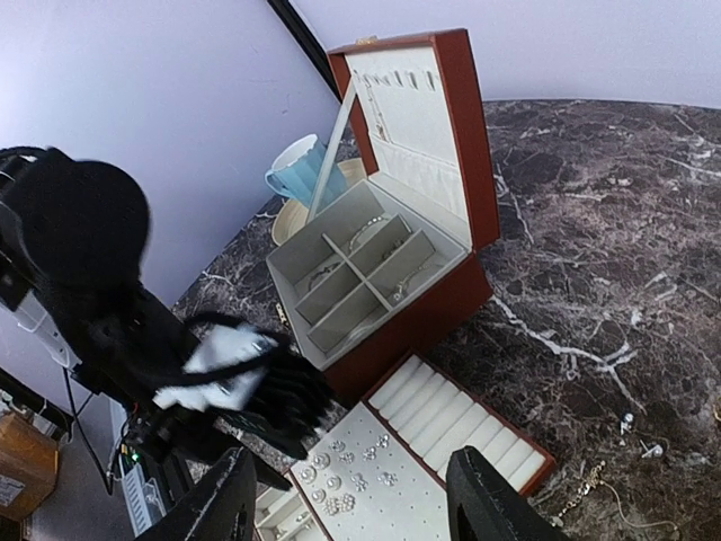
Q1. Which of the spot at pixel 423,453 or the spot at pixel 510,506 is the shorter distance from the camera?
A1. The spot at pixel 510,506.

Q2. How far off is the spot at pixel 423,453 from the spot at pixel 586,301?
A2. 0.179 m.

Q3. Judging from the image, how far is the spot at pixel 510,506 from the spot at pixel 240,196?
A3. 0.829 m.

